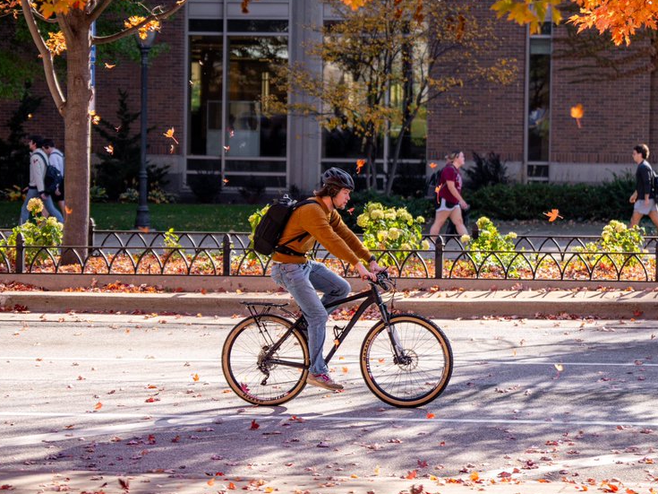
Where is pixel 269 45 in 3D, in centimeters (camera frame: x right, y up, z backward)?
(-162, 544, -3270)

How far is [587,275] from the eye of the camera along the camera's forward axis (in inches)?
590

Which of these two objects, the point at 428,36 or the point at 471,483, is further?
the point at 428,36

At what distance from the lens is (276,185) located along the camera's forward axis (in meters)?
32.9

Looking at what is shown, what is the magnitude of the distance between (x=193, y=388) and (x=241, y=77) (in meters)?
23.9

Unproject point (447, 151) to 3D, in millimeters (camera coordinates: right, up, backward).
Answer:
(3051, 2450, -31268)

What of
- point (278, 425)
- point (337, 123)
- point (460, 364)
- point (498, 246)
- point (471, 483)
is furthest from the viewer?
point (337, 123)

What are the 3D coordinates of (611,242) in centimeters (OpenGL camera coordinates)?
(359, 6, -1538)

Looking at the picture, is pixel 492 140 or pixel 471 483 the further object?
pixel 492 140

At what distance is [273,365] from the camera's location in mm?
9208

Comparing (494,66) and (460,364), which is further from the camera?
(494,66)

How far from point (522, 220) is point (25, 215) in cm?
1186

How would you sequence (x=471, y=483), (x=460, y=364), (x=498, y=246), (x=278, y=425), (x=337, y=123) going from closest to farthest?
(x=471, y=483) → (x=278, y=425) → (x=460, y=364) → (x=498, y=246) → (x=337, y=123)

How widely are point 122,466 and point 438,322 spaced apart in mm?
6572

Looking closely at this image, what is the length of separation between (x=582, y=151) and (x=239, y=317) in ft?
61.4

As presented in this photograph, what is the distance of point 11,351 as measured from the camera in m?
11.6

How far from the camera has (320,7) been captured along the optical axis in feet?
105

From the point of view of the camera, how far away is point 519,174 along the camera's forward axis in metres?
30.9

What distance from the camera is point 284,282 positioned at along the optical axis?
9.10m

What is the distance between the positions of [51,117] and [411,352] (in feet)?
86.5

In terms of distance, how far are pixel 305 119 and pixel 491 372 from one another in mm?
22524

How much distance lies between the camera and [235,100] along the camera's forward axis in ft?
109

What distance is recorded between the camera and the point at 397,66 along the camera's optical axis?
28.6m
